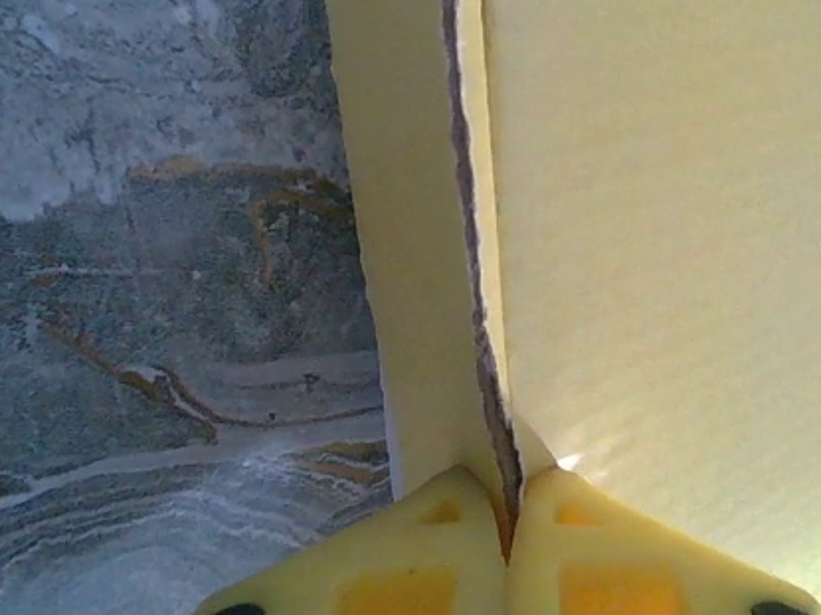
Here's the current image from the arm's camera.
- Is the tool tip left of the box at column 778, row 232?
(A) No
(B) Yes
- (B) Yes
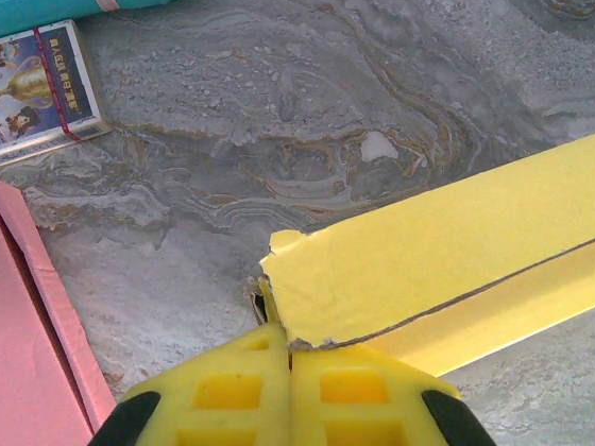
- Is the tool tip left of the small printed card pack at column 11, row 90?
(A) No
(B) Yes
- (A) No
